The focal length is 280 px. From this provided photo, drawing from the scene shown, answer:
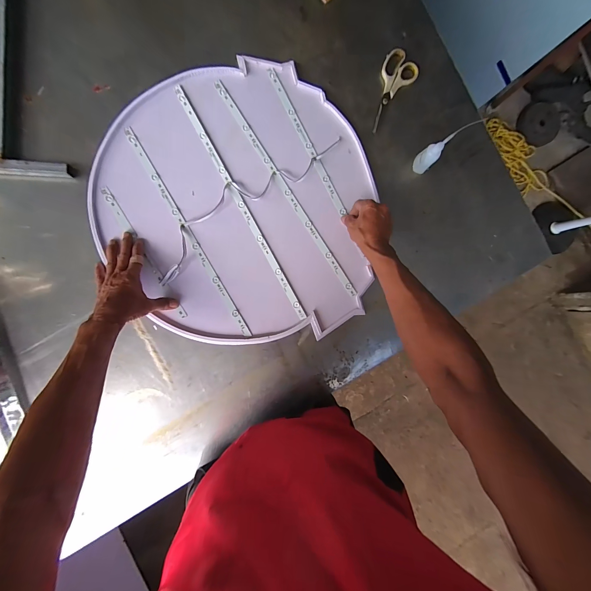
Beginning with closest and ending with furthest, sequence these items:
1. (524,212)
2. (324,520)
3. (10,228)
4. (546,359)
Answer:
(324,520) → (10,228) → (524,212) → (546,359)

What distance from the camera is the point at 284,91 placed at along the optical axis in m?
0.570

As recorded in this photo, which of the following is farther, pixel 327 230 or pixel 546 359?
pixel 546 359

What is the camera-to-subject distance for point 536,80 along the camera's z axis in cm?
157.6

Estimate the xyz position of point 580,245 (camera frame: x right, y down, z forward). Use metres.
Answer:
(1.572, -0.273, 1.523)

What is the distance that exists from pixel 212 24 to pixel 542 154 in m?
1.984

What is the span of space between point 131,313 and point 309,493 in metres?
0.381

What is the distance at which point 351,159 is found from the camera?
0.589 metres

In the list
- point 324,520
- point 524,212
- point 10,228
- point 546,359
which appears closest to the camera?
point 324,520

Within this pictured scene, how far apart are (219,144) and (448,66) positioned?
56.2 cm

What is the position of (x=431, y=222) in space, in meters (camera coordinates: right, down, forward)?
(0.310, -0.165, 0.627)

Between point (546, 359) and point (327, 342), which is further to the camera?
point (546, 359)

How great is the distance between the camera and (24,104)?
508 millimetres

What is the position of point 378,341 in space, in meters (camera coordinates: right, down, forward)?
(0.178, 0.099, 0.594)

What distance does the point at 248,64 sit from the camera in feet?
1.837

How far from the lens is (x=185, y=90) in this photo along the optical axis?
546 mm

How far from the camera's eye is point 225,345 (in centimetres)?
56.1

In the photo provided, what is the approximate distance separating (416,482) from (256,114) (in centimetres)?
177.8

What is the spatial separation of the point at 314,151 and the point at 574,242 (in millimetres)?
1799

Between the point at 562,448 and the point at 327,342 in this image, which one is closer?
the point at 327,342

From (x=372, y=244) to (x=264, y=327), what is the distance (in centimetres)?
26.2

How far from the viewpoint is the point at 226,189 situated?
1.806 ft

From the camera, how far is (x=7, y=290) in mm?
514
